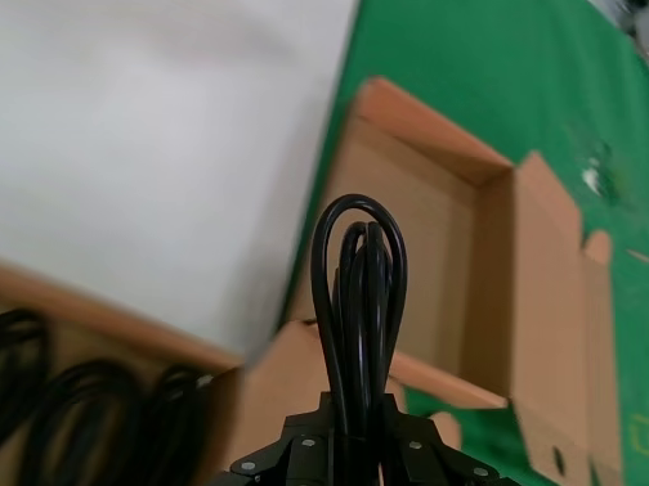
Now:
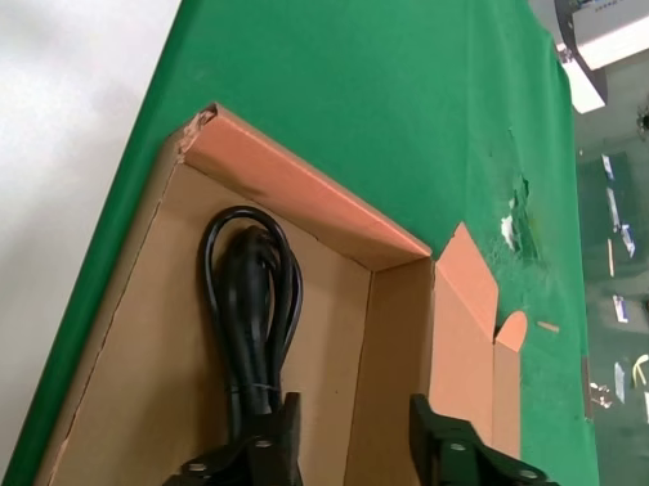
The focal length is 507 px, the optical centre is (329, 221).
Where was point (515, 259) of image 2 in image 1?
[600, 200]
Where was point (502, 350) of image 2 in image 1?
[591, 262]
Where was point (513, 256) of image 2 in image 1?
[597, 198]
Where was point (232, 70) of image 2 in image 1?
[379, 68]
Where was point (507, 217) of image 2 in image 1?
[590, 170]
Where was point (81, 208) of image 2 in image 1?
[315, 131]
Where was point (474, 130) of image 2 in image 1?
[554, 107]
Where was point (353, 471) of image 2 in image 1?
[472, 296]
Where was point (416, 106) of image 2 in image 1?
[502, 90]
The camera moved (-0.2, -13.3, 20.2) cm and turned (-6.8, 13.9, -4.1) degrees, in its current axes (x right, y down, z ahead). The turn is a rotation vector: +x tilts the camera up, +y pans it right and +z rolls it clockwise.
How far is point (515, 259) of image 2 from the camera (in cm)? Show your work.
Match in image 1: (600, 200)
Lens distortion: small
With the camera's turn undone = (600, 200) rotated by (6.8, -13.9, 4.1) degrees = (462, 157)
Parallax in y = 157 - 259 = -102 px
Pixels from centre = 157 - 221 = -64 px
Depth = (focal length * move down - pixels from centre * move ahead) / parallax = (507 * (-13.3) - (-64) * 20.2) / (-102) = (-6743.1 - (-1292.8)) / (-102) = -5450.3 / (-102) = 53.4 cm
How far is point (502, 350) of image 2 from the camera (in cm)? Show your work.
Match in image 1: (591, 262)
Lens distortion: small
With the camera's turn undone = (591, 262) rotated by (6.8, -13.9, 4.1) degrees = (448, 213)
Parallax in y = 213 - 350 = -137 px
Pixels from centre = 213 - 221 = -8 px
Depth = (focal length * move down - pixels from centre * move ahead) / parallax = (507 * (-13.3) - (-8) * 20.2) / (-137) = (-6743.1 - (-161.6)) / (-137) = -6581.5 / (-137) = 48.0 cm
